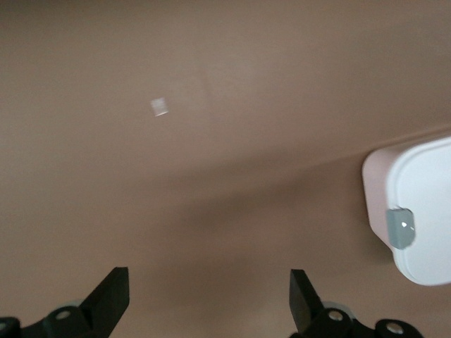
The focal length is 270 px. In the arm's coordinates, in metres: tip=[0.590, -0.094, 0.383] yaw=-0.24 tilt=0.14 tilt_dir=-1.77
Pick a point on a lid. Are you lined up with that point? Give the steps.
Lid: at (418, 179)
Spot straight below the gripper: (221, 160)
Offset right in the image ≈ 0.295 m
Offset up in the image ≈ -0.009 m
Image right, in the arm's axes = (cos(yaw), sin(yaw)) = (cos(-0.24), sin(-0.24)) = (0.971, -0.238)
Image up, in the arm's axes = (-sin(yaw), cos(yaw)) = (0.238, 0.971)
Move = offset right · image right + offset up · image up = 0.295 · (0.971, -0.238) + (-0.009) · (0.238, 0.971) = (0.284, -0.079) m
Goal = tip + move = (0.590, -0.094) + (0.284, -0.079) = (0.874, -0.173) m
Distance to move = √(0.284² + (-0.079)²) = 0.295 m
Lined up (within 0.02 m)? 0.295 ≥ 0.02, so no
